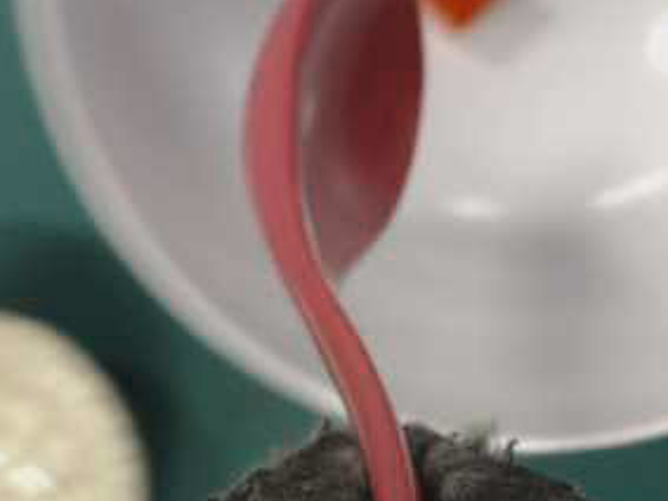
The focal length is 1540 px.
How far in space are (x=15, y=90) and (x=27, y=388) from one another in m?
0.06

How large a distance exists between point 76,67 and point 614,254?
0.336 ft

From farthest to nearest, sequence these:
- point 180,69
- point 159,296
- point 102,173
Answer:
point 159,296 → point 180,69 → point 102,173

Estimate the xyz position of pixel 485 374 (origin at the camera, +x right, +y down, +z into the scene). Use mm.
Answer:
(25, 21, 258)

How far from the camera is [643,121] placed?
0.952 feet

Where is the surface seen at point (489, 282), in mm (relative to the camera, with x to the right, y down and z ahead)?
(28, 6, 279)

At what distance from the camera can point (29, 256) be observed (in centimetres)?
31.0

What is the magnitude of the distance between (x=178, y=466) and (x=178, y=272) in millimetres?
80

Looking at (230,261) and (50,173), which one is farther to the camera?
(50,173)

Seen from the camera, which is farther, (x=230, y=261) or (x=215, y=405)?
(x=215, y=405)

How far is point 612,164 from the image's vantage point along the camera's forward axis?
0.953 feet

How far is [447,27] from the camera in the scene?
0.29m

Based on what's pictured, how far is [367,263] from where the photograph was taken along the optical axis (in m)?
0.28

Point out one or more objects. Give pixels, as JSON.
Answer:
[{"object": "scoop", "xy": [345, 88]}]

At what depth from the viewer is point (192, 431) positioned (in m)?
0.31

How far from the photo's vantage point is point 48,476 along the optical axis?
29.9 cm

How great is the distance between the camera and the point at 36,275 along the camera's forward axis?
31.0cm

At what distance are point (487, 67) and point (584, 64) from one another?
0.02m
